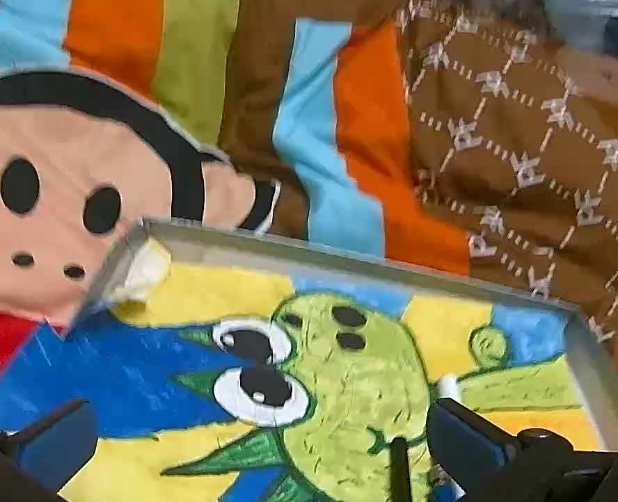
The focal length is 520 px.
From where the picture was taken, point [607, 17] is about 70.3 cm away.
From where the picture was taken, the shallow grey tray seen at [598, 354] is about 35.1 cm away.
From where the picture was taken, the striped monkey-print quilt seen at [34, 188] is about 34.3 cm away.
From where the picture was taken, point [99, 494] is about 19.6 cm away.
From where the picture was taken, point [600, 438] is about 30.6 cm away.
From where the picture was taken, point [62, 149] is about 37.0 cm away.
